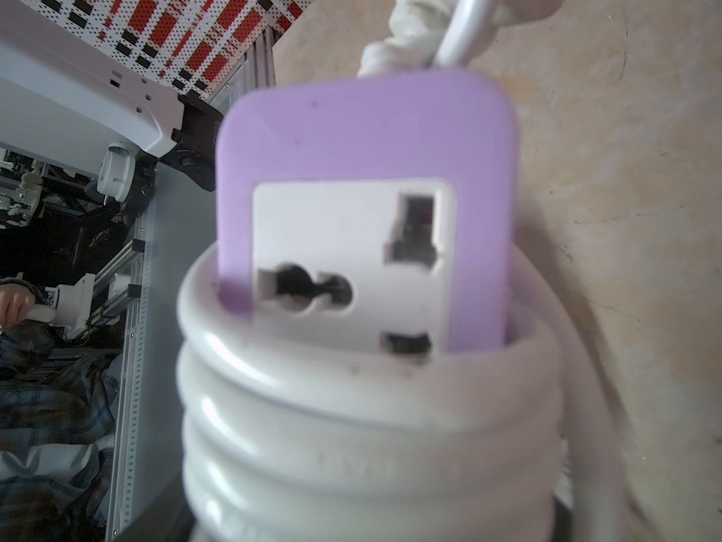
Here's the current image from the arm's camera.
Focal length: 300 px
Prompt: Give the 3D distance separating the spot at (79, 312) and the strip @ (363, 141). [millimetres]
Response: About 1112 millimetres

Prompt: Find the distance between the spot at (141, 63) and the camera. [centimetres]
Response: About 59 centimetres

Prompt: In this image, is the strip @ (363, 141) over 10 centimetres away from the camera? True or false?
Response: False

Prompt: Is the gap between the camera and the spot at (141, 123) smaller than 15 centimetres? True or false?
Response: False

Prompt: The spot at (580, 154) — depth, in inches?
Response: About 9 inches

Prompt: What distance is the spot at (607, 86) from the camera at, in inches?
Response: About 9 inches

